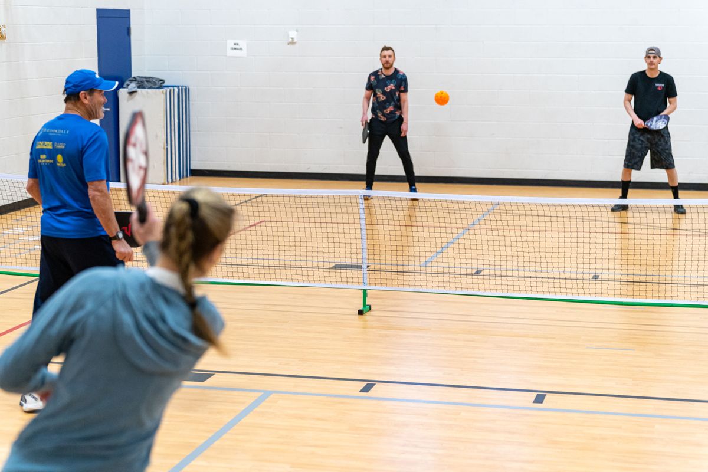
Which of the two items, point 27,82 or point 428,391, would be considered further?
point 27,82

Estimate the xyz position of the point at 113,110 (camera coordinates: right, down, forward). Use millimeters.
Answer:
(-3838, -2011, 14180)

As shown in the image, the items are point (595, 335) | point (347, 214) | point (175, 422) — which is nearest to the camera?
point (175, 422)

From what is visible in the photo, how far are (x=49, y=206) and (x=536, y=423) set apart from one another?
2.90 meters

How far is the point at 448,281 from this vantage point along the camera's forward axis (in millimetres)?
8188

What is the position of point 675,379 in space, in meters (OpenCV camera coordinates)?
(2.03, 0.91, 5.62)

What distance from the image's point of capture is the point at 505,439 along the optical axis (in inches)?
185

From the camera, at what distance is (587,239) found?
33.6 ft

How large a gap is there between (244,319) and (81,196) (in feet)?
8.47

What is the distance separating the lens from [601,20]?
1345cm

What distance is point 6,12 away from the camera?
38.2ft

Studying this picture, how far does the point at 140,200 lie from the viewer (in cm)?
215

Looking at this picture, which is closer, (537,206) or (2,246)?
(2,246)

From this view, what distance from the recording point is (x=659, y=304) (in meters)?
6.36

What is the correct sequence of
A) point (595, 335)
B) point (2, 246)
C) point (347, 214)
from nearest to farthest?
point (595, 335) → point (2, 246) → point (347, 214)

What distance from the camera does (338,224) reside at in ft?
37.0

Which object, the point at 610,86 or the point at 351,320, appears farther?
the point at 610,86

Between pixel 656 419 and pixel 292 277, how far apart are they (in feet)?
13.4

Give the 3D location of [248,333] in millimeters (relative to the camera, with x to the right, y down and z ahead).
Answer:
(-788, 731, 6645)

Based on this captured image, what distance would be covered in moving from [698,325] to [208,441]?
4109mm

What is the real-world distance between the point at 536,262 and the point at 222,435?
499 cm

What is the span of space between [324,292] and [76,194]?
3546 mm

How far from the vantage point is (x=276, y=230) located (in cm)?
1064
